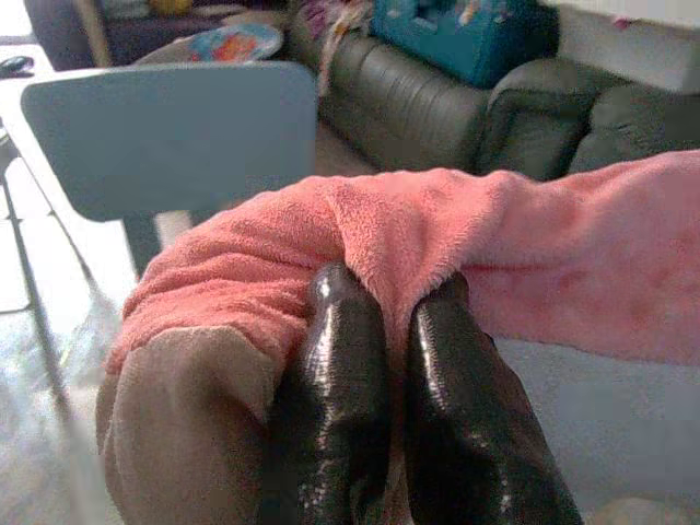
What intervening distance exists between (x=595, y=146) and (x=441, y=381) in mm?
942

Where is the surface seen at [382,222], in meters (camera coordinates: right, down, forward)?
(0.006, -0.009, 0.096)

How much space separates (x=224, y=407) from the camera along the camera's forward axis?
64mm

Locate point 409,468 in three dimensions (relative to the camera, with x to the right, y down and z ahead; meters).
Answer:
(0.008, 0.030, 0.066)

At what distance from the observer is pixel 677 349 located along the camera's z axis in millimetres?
111

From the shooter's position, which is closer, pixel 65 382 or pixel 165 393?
pixel 165 393

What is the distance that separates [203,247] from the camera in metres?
0.110

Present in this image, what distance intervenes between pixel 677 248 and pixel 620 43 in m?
0.958

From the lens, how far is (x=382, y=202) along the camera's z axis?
0.102 meters

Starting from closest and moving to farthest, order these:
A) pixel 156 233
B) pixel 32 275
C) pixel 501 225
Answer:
pixel 501 225
pixel 156 233
pixel 32 275

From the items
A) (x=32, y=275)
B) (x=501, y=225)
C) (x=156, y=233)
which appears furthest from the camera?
(x=32, y=275)

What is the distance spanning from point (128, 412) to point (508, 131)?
1.067m

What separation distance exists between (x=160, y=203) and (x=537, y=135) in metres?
0.768

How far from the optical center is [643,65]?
845 mm

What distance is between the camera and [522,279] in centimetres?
11.0

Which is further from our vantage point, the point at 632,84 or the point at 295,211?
the point at 632,84

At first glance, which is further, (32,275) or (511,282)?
(32,275)

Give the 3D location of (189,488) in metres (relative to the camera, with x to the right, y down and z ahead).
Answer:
(-0.024, 0.032, 0.064)

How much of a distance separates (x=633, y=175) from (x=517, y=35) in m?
1.050

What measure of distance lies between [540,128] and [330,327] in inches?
39.41

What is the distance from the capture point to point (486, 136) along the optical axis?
104.9 cm

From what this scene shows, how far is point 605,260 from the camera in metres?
0.113

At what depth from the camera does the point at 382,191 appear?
11.0 centimetres
